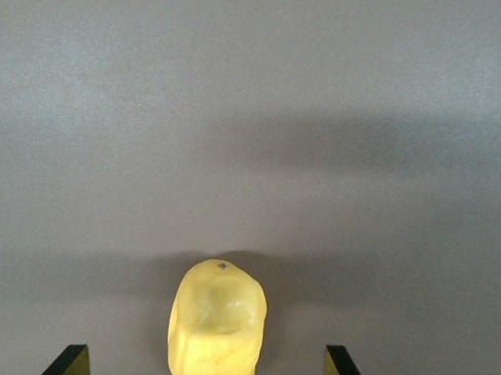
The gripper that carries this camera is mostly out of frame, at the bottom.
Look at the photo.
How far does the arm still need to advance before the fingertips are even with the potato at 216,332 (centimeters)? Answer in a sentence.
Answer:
The along-axis distance from the fingertips to the potato at 216,332 works out to 5.0 cm.
